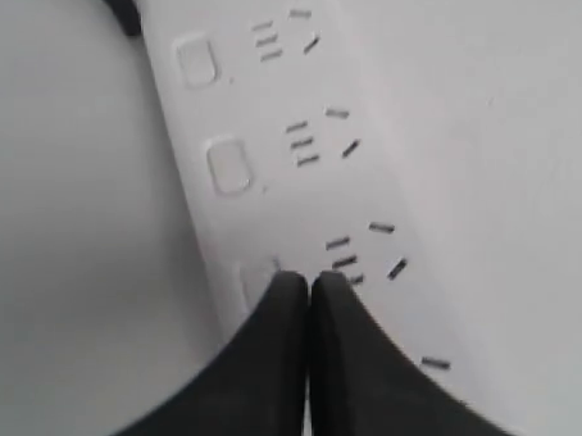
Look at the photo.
the switch at <196, 62> distance to camera: 22 centimetres
the power strip distance to camera: 20 centimetres
width (the switch at <196, 62>): 1 centimetre
